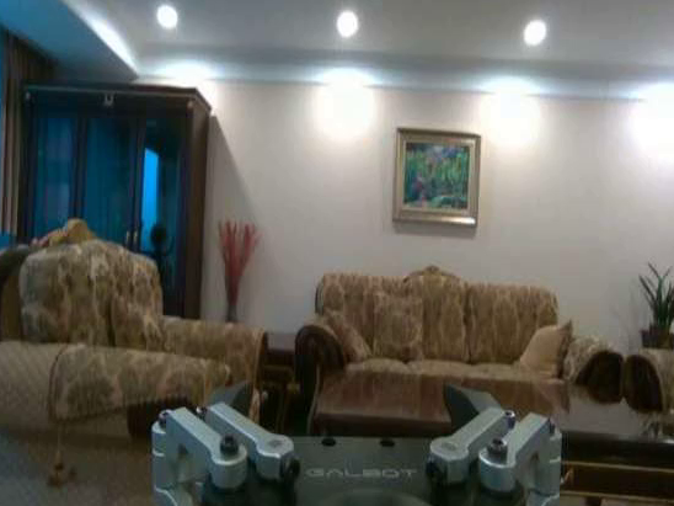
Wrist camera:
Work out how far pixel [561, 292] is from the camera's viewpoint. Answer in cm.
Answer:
369 centimeters or so.
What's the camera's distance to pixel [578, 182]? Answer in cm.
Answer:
It's 373 centimeters away.
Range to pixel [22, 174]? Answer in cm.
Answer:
Depth: 344 centimeters.
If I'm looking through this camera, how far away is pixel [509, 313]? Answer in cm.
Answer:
Pixel [509, 313] sits about 338 centimeters away.
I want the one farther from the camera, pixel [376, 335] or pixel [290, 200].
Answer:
Pixel [290, 200] is more distant.
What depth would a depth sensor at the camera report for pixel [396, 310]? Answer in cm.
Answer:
Somewhere near 328 centimeters.
